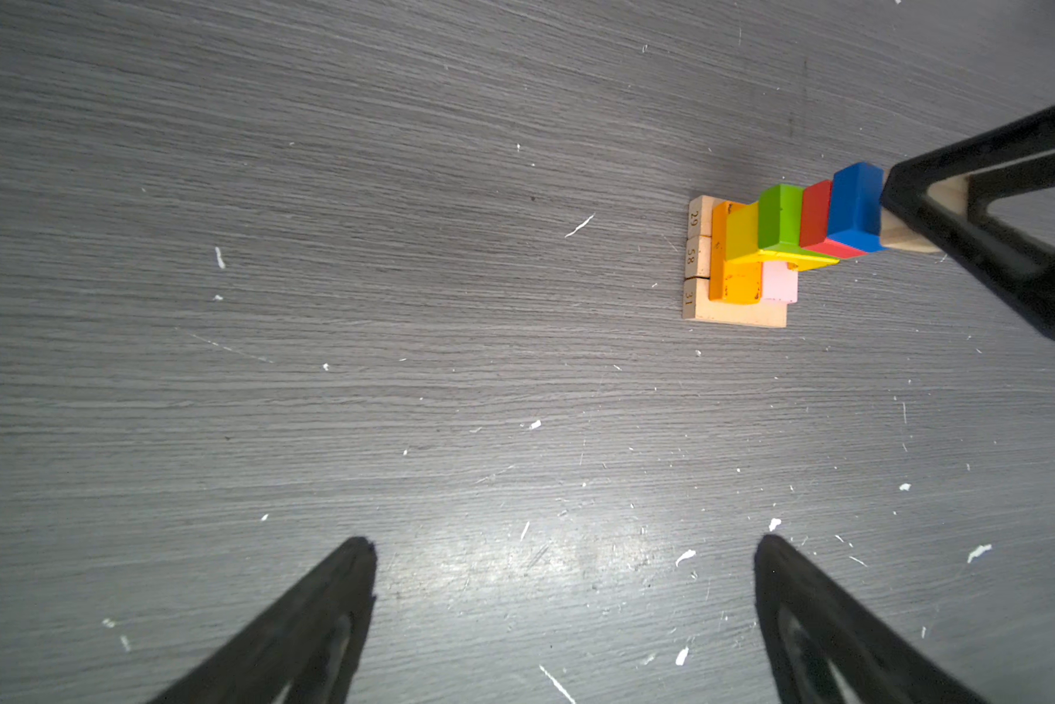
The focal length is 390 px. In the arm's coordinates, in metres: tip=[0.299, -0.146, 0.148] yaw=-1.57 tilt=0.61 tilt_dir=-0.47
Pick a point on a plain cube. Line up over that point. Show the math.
Plain cube: at (902, 238)
Going straight down, the gripper lands at: (482, 450)
Offset right in the picture ≈ 0.160 m
Offset up in the picture ≈ 0.093 m
Picture right, in the arm's axes = (cos(yaw), sin(yaw)) = (cos(-1.57), sin(-1.57)) = (0.001, -1.000)
Picture up, in the arm's axes = (-sin(yaw), cos(yaw)) = (1.000, 0.001)
Move = offset right × picture right + offset up × picture up = 0.160 × (0.001, -1.000) + 0.093 × (1.000, 0.001) = (0.093, -0.160) m
Target = tip + move = (0.299, -0.146) + (0.093, -0.160) = (0.392, -0.306) m
Length of the move = √(0.093² + (-0.160)²) = 0.185 m
Lined up to begin with (within 0.02 m)? 0.185 ≥ 0.02, so no
